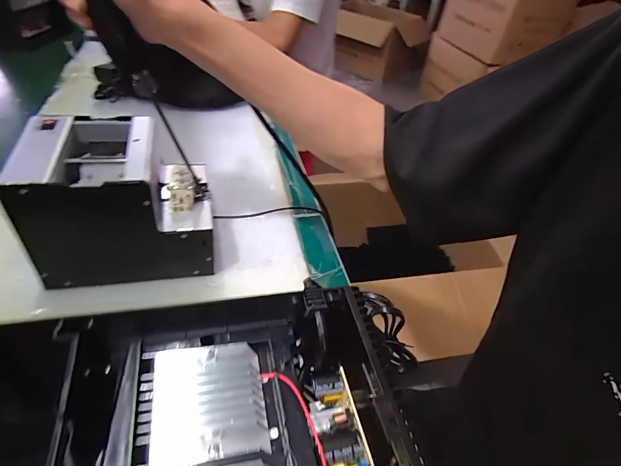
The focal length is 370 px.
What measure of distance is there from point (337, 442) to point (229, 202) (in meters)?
0.36

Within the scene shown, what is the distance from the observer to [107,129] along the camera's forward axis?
1.307 feet

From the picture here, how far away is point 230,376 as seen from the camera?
0.766 ft

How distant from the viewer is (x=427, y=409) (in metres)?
0.41

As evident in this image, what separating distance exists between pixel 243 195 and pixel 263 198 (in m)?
0.03

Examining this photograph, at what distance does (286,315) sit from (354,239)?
42.93 inches

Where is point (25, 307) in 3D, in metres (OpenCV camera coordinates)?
(-0.294, 0.077, 0.366)

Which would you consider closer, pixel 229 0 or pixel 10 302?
pixel 10 302

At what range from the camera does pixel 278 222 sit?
515 millimetres

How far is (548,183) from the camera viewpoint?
0.26 meters

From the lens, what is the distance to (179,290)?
0.41 metres

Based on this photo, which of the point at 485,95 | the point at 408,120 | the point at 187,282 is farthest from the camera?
the point at 187,282

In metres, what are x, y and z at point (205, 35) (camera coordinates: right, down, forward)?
(-0.083, -0.155, 0.287)

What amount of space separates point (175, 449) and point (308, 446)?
0.260 feet

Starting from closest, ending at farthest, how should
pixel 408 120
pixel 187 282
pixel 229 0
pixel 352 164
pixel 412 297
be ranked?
1. pixel 408 120
2. pixel 352 164
3. pixel 187 282
4. pixel 412 297
5. pixel 229 0

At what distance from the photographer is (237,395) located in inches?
8.91

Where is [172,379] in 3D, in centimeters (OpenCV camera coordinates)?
(-8.5, 9.0, 22.4)

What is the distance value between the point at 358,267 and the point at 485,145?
1135mm

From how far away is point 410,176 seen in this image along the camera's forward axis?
31.2cm

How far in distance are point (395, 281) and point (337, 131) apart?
1.984ft

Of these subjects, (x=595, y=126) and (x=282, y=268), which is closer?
(x=595, y=126)

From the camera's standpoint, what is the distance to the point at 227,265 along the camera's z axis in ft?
1.47

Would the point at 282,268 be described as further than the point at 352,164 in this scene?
Yes
